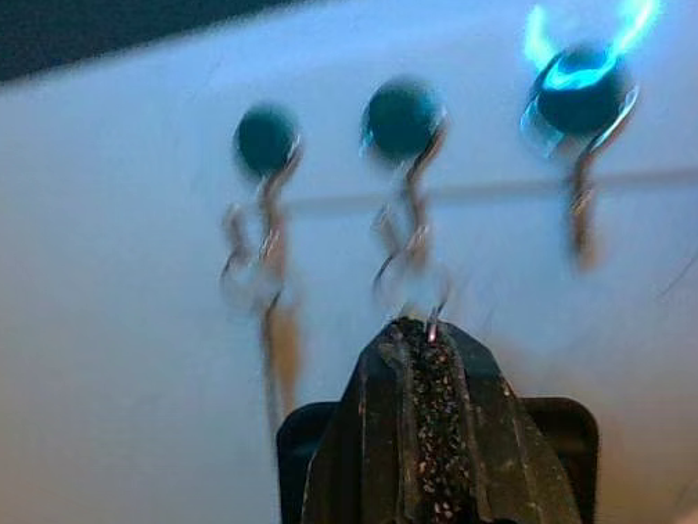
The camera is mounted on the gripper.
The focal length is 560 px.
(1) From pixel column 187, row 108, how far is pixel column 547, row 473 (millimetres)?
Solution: 162 mm.
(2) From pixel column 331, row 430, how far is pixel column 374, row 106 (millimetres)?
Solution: 95 mm.
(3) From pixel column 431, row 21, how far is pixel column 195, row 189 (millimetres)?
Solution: 94 mm.
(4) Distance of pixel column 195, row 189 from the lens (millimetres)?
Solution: 189 mm.
